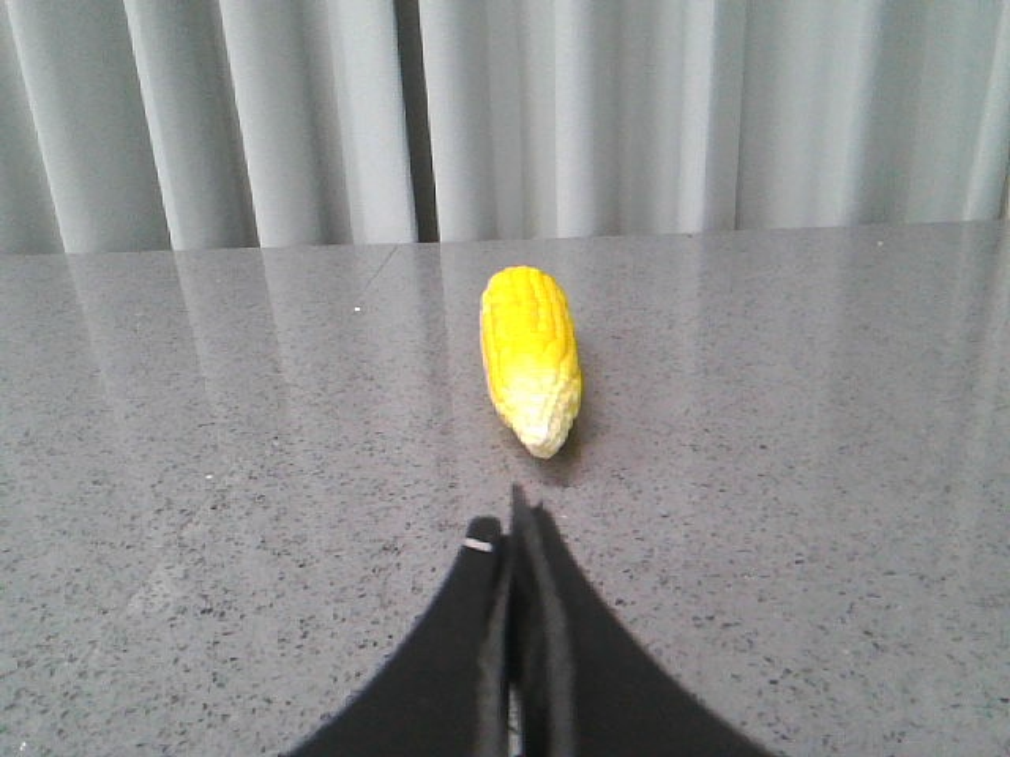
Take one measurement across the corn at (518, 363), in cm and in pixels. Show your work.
True size ≈ 4.4 cm
Opposite edges: (485, 368), (579, 355)
Size in pixels = √((579 − 485)² + (368 − 355)²) = 95 px
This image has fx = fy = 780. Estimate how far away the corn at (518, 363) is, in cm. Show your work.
Depth = focal length × true size / size in pixels = 780 × 4.4 / 95 = 36.1 cm
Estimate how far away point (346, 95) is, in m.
0.709
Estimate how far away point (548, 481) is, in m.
0.324
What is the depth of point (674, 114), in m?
0.685
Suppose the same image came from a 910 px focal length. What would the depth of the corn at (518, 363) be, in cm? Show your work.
Depth = focal length × true size / size in pixels = 910 × 4.4 / 95 = 42.1 cm
